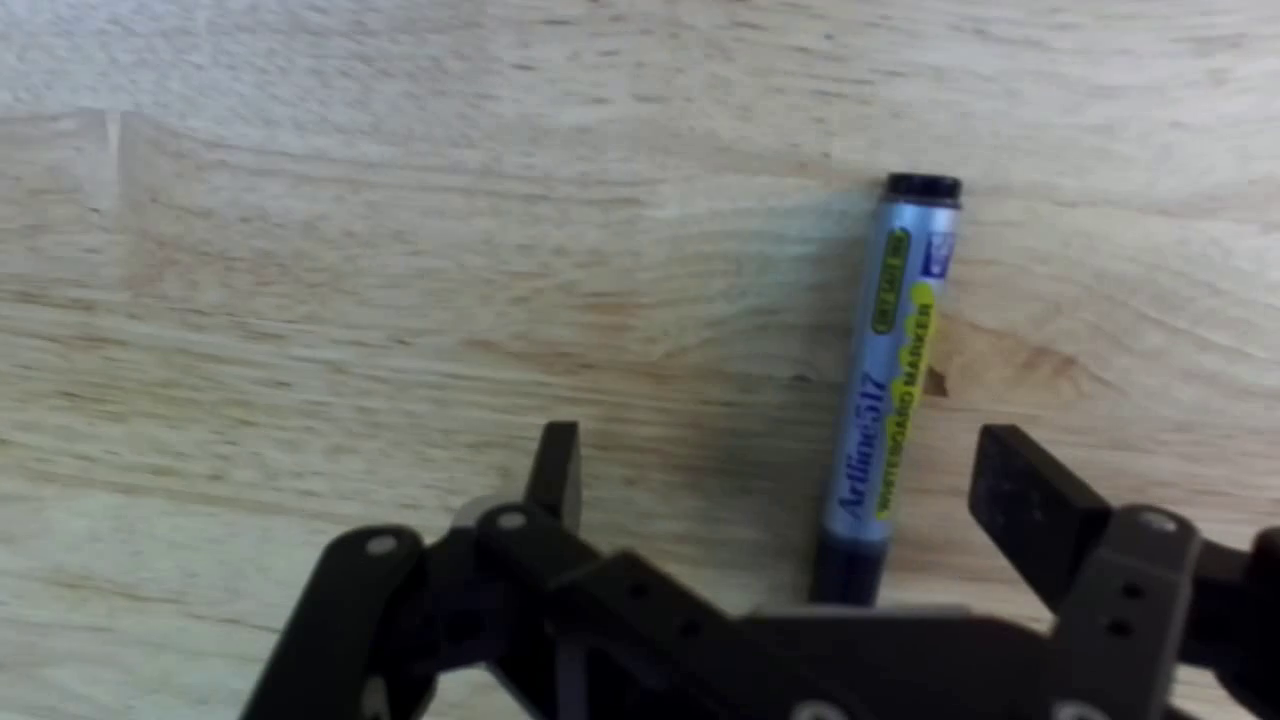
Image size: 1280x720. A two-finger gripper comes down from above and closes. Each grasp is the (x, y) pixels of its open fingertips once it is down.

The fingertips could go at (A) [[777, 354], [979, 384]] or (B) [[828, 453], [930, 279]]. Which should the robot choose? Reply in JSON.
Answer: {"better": "A", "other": "too_narrow"}

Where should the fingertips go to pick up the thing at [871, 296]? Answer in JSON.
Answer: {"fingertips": [[794, 391], [951, 408]]}

